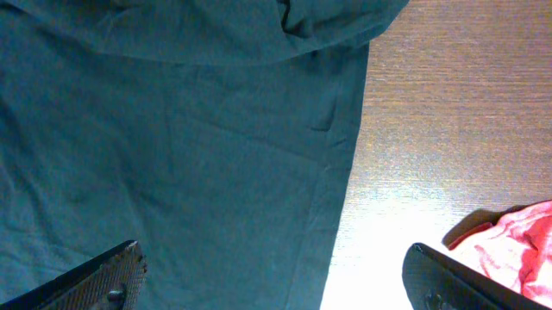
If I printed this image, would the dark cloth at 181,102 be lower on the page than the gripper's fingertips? no
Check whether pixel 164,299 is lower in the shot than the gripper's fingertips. yes
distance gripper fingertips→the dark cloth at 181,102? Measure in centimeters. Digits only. 23.0
